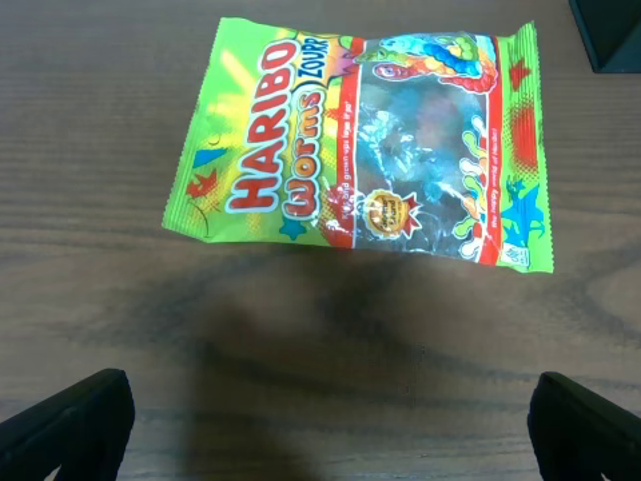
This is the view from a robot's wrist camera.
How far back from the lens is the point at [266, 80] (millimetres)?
235 millimetres
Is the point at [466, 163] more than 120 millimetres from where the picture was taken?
Yes
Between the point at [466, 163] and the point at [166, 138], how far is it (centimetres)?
15.8 centimetres
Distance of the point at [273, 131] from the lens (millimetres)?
219 millimetres
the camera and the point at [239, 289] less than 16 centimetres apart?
No
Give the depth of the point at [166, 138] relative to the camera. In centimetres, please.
23.7 centimetres
